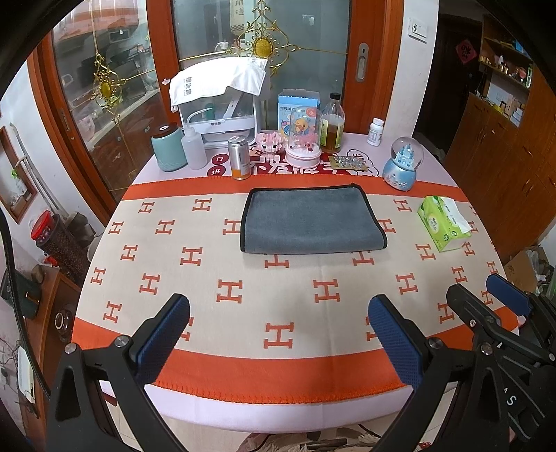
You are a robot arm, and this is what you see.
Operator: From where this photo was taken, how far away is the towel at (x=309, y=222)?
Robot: That's 44.8cm.
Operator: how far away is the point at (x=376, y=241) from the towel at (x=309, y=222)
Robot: Somewhere around 14.7cm.
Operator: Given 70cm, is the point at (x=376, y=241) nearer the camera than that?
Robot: Yes.
